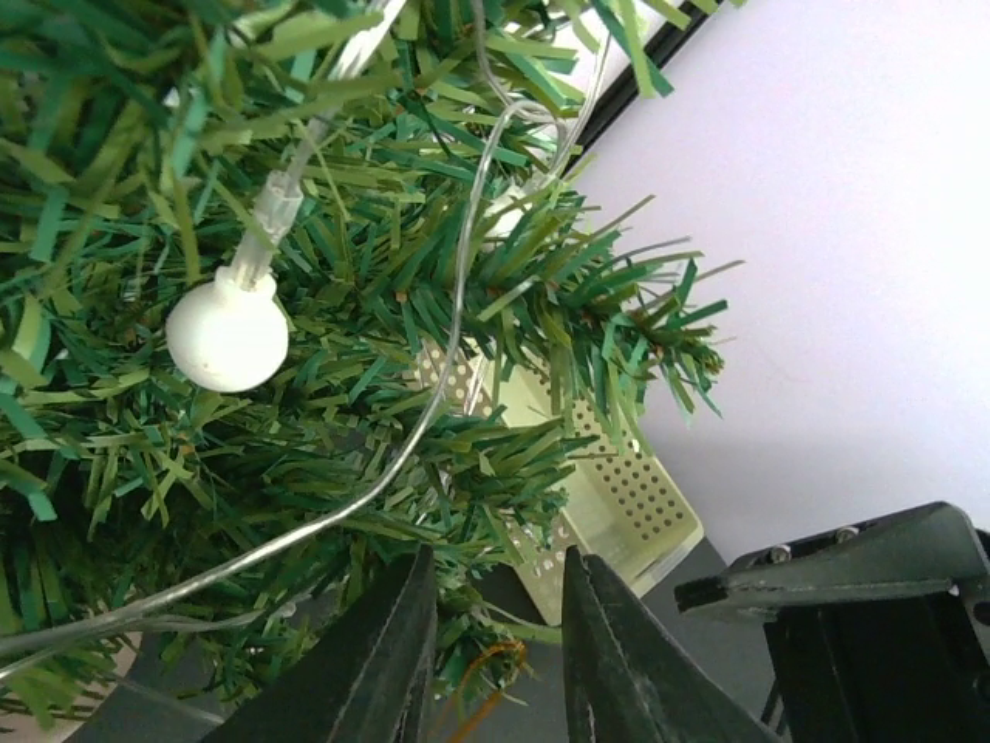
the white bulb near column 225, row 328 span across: 15 mm
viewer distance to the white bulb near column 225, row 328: 78 mm
